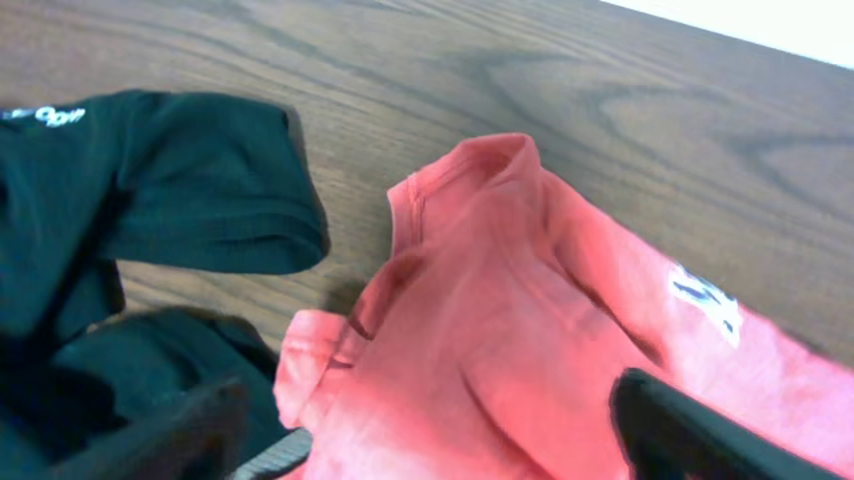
How far are you from the dark garment near (x=152, y=178)? Measure from the fingertips. (Unit: meters)
Answer:
0.217
